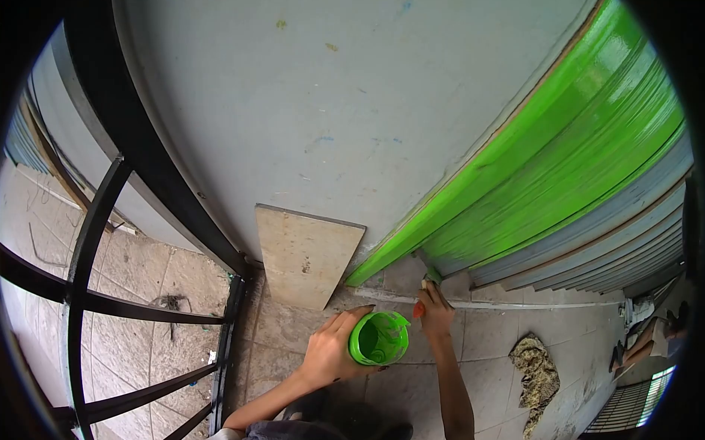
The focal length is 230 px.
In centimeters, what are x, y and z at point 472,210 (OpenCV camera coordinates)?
(21.6, -1.8, 37.6)

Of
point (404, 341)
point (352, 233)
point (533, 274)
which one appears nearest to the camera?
point (352, 233)

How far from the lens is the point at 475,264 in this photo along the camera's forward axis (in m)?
0.428

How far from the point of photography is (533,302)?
642 millimetres

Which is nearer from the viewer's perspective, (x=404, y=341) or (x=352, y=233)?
(x=352, y=233)

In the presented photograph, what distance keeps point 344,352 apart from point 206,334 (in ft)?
1.269

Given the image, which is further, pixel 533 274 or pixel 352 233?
pixel 533 274

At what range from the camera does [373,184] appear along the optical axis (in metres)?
0.191

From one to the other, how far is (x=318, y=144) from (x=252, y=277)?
46.7 centimetres

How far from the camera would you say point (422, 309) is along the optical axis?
0.417m

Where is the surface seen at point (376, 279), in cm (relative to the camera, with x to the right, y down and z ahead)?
(6.0, 15.0, 57.0)

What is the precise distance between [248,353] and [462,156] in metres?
0.565

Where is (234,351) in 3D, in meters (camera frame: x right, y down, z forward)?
(-0.277, 0.308, 0.423)

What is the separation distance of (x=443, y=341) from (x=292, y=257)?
1.133 ft

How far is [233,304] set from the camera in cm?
42.5

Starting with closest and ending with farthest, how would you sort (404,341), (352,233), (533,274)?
1. (352,233)
2. (404,341)
3. (533,274)

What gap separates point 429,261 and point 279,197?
1.441 feet

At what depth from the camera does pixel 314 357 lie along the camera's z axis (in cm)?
27.2

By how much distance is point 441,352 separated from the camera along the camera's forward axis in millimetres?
390

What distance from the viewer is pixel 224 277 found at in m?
0.500

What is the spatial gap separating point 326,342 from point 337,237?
0.143m

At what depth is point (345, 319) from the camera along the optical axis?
0.976ft
